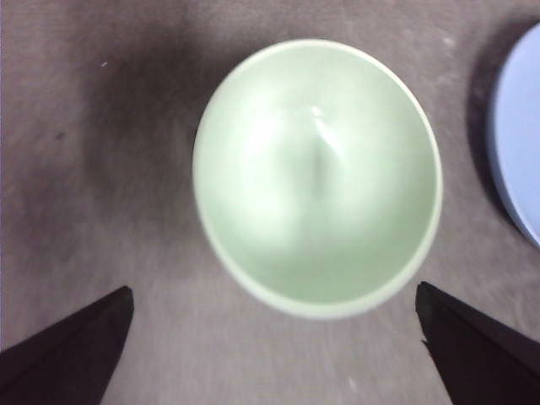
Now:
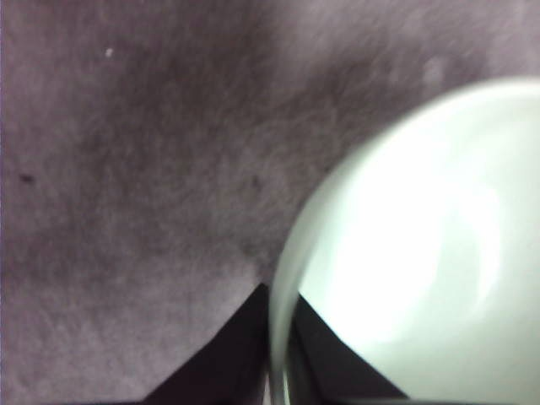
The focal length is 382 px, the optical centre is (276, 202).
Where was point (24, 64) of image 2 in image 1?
[57, 73]
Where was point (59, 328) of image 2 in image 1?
[82, 224]
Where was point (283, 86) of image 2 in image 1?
[208, 77]
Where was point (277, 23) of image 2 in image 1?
[200, 42]
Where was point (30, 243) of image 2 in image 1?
[63, 172]
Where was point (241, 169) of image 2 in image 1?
[187, 126]
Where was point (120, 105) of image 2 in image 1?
[112, 92]
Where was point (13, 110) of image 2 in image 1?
[52, 97]
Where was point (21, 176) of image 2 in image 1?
[57, 134]
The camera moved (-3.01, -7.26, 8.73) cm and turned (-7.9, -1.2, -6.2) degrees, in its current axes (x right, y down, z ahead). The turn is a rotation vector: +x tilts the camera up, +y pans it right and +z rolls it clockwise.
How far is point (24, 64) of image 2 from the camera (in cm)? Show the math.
In image 1: (57, 73)
Lens distortion: small
Without the rotation = (57, 73) rotated by (7.9, 1.2, 6.2) degrees = (73, -11)
Disparity in y = -11 - 64 = -75 px
Pixels from centre = -11 - 202 = -213 px
Depth = (focal length · move down - pixels from centre · move ahead) / disparity = (382 · (-7.26) - (-213) · 8.73) / (-75) = (-2773.32 - (-1859.49)) / (-75) = -913.83 / (-75) = 12.2 cm
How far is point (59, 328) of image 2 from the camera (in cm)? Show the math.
In image 1: (82, 224)
Lens distortion: small
Without the rotation = (82, 224) rotated by (7.9, 1.2, 6.2) degrees = (93, 151)
Disparity in y = 151 - 328 = -177 px
Pixels from centre = 151 - 202 = -51 px
Depth = (focal length · move down - pixels from centre · move ahead) / disparity = (382 · (-7.26) - (-51) · 8.73) / (-177) = (-2773.32 - (-445.23)) / (-177) = -2328.09 / (-177) = 13.2 cm
